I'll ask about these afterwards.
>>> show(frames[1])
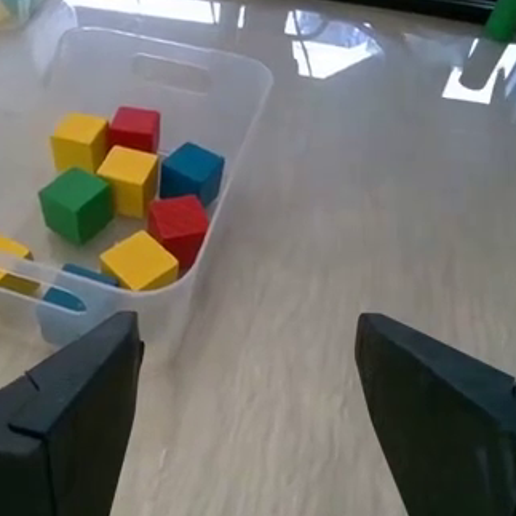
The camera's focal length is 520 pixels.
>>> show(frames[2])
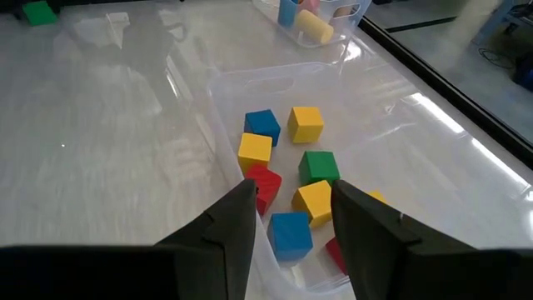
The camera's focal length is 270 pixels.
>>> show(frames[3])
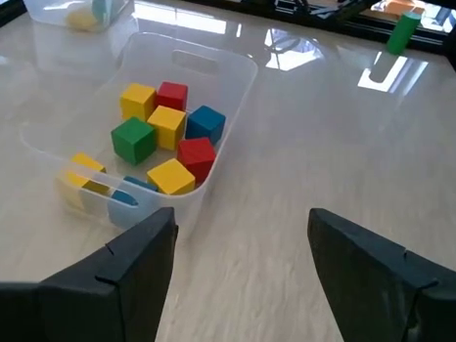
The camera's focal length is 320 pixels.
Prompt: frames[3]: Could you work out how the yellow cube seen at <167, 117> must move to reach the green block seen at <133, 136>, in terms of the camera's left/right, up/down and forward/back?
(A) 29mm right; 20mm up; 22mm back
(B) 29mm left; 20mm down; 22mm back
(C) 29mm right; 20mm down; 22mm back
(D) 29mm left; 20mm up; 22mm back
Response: (B)

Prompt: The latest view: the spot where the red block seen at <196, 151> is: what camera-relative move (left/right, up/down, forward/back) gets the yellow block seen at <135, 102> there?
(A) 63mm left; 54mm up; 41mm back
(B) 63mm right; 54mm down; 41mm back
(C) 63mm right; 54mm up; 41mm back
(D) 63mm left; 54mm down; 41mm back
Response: (B)

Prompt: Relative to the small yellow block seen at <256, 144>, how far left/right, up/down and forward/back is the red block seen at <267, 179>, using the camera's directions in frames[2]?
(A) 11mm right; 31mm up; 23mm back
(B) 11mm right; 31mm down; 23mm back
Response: (B)

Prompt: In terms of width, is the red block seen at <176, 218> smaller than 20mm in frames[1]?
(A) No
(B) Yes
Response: (A)

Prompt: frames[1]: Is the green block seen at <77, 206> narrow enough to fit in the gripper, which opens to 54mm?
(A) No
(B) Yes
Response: (B)

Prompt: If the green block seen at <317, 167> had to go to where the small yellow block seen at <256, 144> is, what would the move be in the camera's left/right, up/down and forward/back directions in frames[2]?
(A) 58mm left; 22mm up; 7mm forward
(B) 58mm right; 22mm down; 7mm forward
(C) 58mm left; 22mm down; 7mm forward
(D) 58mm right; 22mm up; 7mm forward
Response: (A)

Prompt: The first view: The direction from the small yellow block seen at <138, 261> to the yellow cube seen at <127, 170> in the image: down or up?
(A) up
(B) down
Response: (A)

